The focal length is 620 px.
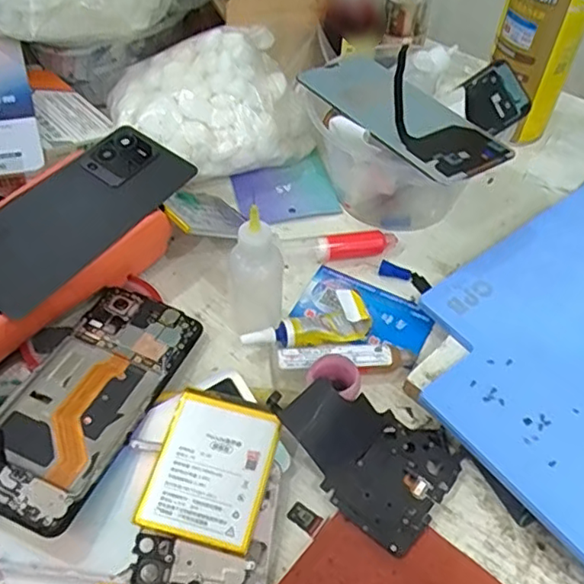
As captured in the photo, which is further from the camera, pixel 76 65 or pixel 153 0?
pixel 76 65

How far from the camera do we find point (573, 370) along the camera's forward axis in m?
0.368

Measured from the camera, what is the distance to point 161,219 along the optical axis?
1.332 feet

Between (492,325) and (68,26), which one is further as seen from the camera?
(68,26)

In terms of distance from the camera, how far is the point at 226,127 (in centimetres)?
46.0

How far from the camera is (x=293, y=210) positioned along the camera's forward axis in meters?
0.480

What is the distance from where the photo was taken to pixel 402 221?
1.519 feet

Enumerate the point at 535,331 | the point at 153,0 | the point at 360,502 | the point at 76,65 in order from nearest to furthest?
the point at 360,502
the point at 535,331
the point at 153,0
the point at 76,65

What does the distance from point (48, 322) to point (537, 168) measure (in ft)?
1.340

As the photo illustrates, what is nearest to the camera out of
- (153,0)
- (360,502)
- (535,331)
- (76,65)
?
(360,502)

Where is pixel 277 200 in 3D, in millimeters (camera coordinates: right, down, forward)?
(-11, -73, 486)

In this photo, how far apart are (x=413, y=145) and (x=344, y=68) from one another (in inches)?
4.16

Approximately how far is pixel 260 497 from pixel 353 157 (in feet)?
0.770

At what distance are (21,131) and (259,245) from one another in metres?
0.207

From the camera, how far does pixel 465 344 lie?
382 mm

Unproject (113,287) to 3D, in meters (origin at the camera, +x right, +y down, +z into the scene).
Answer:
(-0.119, -0.003, 0.411)

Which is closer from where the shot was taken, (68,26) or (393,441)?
(393,441)

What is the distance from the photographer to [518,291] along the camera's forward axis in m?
0.406

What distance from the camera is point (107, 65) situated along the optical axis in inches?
20.52

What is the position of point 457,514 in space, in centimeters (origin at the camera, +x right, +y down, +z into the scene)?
(9.1, 12.1, 33.6)

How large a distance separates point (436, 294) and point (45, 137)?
0.304m

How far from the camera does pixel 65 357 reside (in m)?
0.373

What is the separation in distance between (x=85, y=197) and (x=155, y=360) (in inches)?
4.89
